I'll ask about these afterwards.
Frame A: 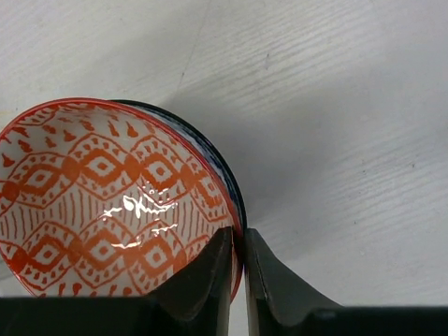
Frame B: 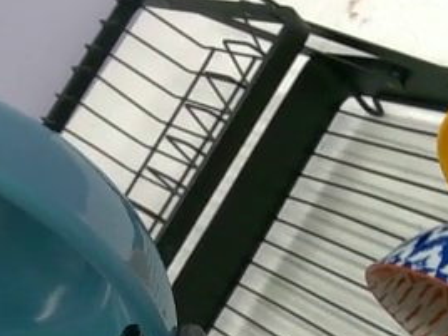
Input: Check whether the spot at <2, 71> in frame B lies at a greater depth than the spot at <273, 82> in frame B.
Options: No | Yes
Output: Yes
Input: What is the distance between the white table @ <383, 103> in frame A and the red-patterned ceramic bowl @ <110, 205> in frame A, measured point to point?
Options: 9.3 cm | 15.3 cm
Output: 15.3 cm
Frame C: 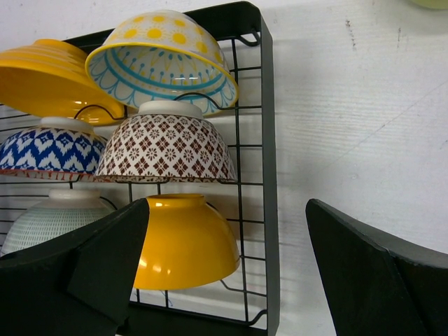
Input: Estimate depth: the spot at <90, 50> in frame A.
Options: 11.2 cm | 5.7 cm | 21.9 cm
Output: 21.9 cm
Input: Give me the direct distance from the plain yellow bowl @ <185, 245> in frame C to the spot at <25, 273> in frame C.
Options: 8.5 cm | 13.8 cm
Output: 13.8 cm
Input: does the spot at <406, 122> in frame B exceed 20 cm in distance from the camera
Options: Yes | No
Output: Yes
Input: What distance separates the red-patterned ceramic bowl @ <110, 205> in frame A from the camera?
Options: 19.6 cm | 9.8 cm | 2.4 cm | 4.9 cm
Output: 19.6 cm
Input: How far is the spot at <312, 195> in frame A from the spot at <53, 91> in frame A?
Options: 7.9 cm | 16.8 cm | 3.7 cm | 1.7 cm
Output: 16.8 cm
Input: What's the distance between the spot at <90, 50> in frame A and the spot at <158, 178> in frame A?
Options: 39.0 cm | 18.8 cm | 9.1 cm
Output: 9.1 cm
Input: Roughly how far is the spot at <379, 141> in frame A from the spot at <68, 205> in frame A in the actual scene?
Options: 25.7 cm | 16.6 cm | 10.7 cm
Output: 16.6 cm
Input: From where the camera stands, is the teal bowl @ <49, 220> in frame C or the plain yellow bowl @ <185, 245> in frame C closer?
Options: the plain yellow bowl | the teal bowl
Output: the plain yellow bowl
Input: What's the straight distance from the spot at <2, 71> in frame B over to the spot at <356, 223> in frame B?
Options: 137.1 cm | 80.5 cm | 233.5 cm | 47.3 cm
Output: 47.3 cm
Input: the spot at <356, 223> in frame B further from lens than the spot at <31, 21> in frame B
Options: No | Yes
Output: No
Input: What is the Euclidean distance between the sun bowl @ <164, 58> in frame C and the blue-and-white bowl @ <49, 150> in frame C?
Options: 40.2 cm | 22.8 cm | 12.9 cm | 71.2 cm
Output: 12.9 cm
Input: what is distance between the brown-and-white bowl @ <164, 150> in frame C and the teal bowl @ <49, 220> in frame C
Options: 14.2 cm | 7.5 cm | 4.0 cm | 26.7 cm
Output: 14.2 cm
